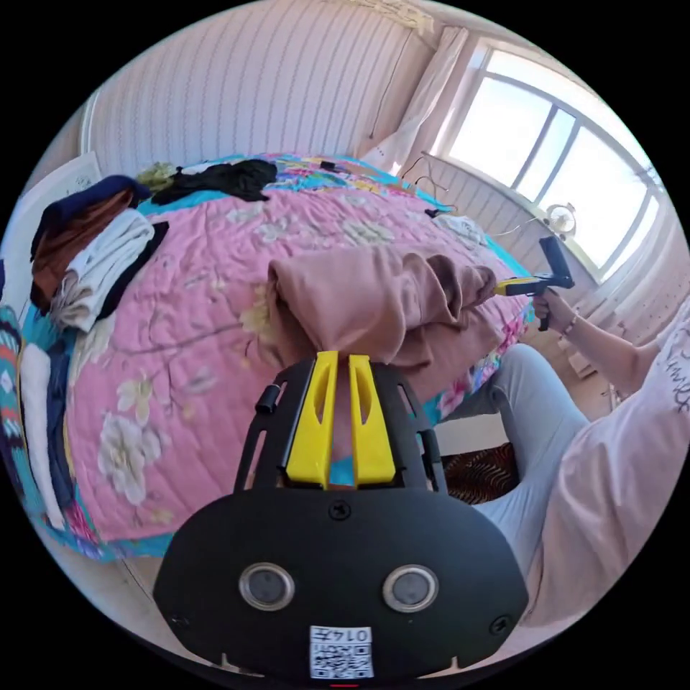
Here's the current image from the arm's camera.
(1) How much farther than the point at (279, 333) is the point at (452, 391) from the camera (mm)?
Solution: 92
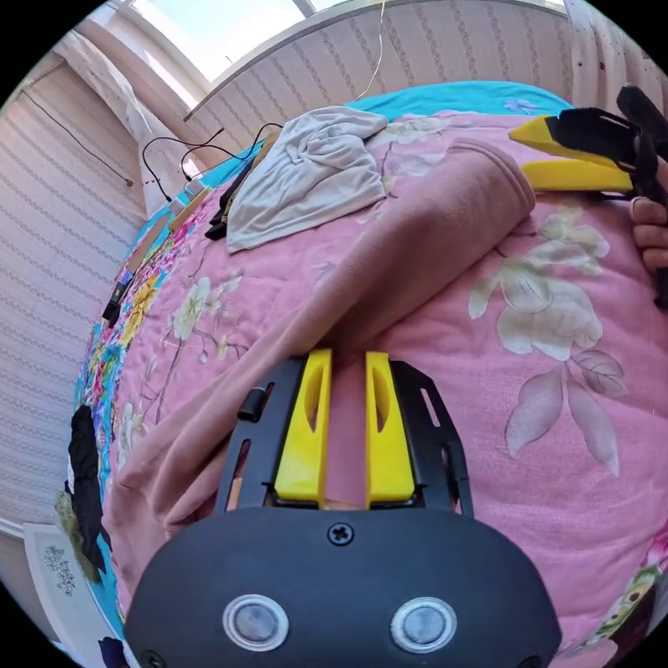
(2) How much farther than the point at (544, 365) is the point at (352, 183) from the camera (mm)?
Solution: 150
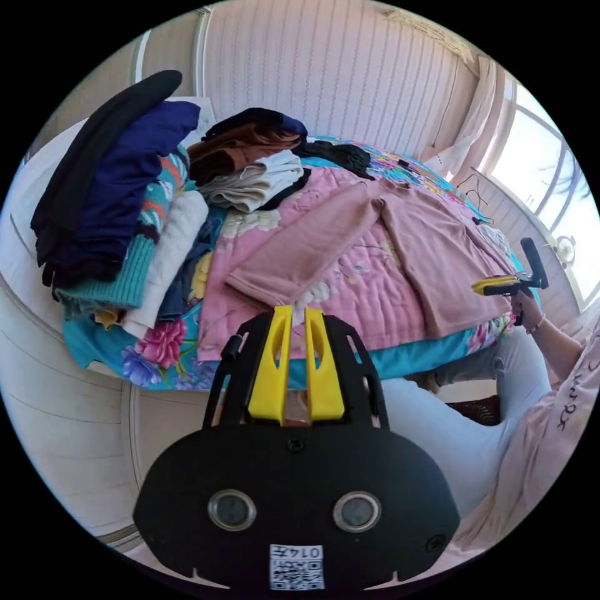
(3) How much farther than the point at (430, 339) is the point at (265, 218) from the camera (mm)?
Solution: 97
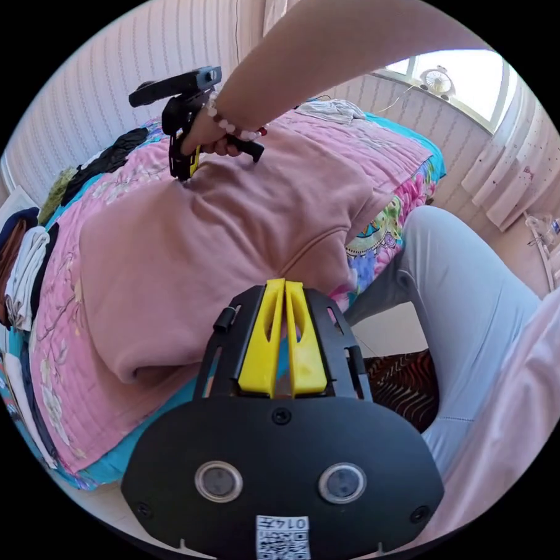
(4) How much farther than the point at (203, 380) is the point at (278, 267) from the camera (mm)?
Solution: 131
